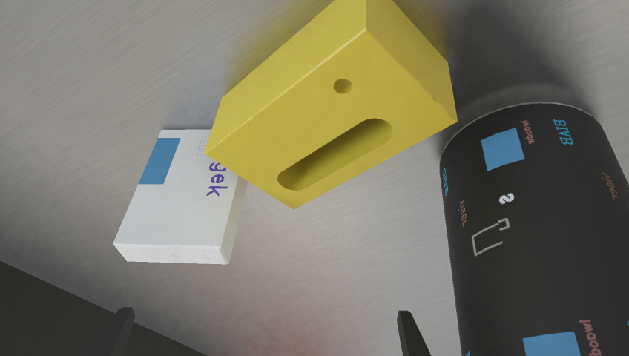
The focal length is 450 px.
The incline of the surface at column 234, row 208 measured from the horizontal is 90 degrees.
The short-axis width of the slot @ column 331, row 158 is 1.3 centimetres.
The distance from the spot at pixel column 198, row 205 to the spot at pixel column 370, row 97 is 7.9 centimetres.
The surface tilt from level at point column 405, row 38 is 90 degrees.
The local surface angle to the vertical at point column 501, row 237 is 0 degrees.
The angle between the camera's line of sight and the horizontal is 39 degrees.
